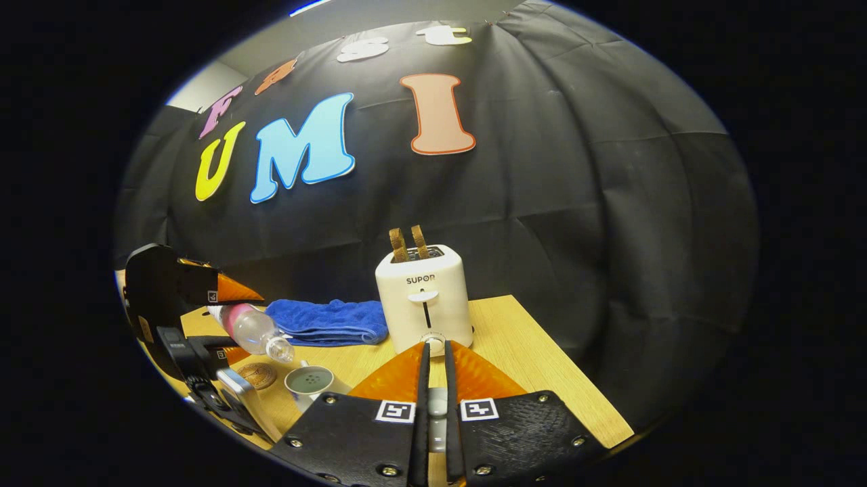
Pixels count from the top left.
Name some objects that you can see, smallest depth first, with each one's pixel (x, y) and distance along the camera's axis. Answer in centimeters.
white cup: [305, 383], 15.9 cm
white toaster: [423, 300], 26.0 cm
blue towel: [337, 322], 37.1 cm
blue letter M: [321, 136], 43.6 cm

